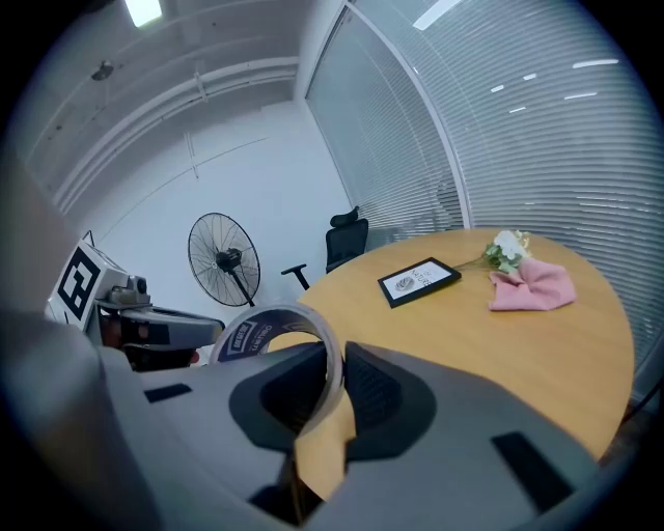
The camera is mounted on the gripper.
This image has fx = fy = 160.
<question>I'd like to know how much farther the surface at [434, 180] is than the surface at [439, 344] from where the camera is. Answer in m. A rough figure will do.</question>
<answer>0.48 m</answer>
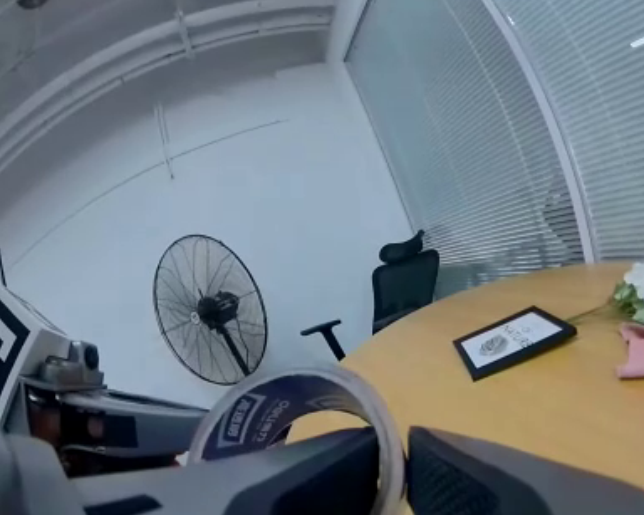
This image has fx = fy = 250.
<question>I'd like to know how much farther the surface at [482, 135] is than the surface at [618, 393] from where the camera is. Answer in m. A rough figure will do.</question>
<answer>0.73 m</answer>
